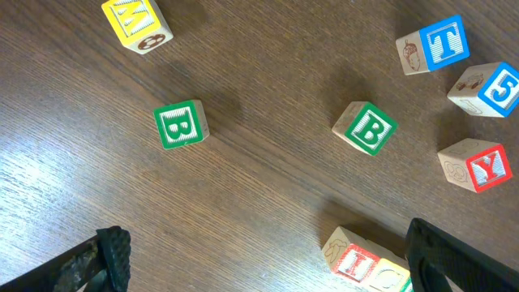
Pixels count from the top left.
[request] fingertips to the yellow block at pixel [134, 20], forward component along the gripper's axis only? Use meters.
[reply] Estimated 0.122 m.
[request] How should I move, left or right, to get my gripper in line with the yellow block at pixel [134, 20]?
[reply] Left, judging by the image.
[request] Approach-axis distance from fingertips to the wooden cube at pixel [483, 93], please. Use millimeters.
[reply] 118 mm more.
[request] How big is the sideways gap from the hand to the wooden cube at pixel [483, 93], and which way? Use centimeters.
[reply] 16.4 cm to the right to line up with the wooden cube at pixel [483, 93].
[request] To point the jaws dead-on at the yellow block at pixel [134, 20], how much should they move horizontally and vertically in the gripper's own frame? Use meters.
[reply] The in-plane displacement from the gripper axis to the yellow block at pixel [134, 20] amounts to 0.083 m to the left and 0.071 m up.
